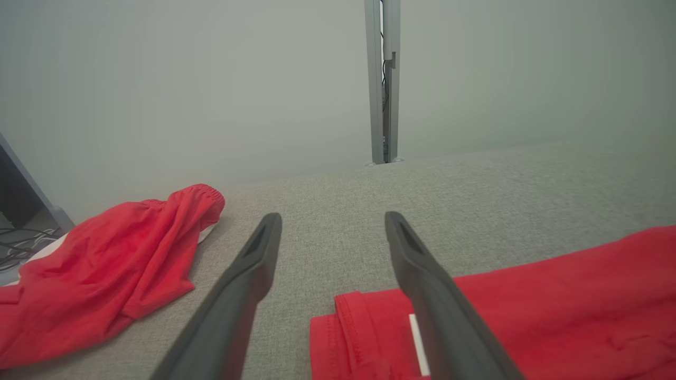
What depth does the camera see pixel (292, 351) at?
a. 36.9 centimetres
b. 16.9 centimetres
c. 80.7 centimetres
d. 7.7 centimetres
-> b
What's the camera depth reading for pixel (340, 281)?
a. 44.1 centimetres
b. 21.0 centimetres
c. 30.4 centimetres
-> b
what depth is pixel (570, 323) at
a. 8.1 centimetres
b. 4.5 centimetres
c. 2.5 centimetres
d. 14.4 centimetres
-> d
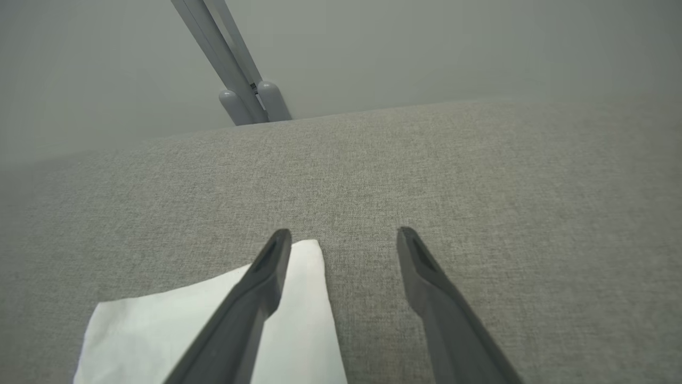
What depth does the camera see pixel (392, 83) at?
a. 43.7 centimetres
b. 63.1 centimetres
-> a
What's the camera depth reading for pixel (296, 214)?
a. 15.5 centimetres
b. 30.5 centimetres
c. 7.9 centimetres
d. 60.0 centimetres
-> a
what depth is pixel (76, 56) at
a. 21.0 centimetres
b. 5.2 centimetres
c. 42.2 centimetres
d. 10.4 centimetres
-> c
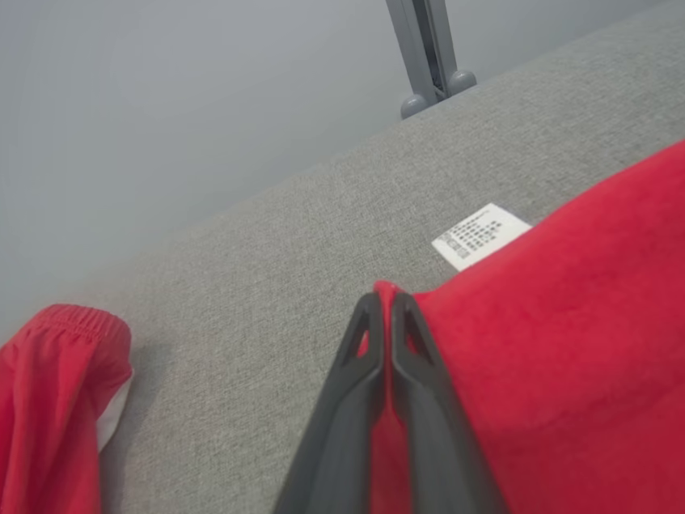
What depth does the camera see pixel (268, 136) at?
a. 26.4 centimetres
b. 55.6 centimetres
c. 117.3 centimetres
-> b
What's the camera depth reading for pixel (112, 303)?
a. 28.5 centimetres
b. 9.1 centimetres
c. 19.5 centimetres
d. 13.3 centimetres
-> a
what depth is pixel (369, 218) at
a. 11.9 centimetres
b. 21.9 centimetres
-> b
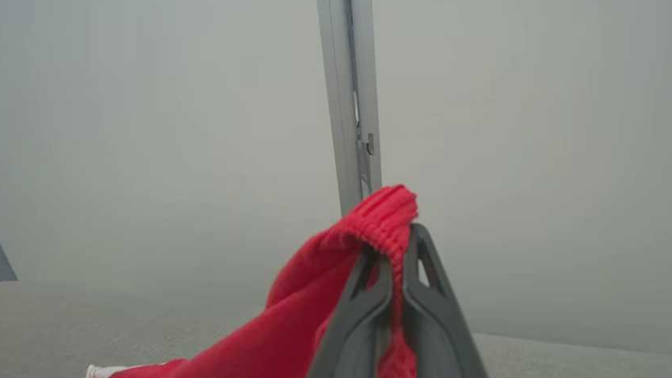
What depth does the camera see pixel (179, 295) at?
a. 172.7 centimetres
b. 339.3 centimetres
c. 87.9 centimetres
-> c
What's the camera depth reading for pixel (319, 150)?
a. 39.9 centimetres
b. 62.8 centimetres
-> b
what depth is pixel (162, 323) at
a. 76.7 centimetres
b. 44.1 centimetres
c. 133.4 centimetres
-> b
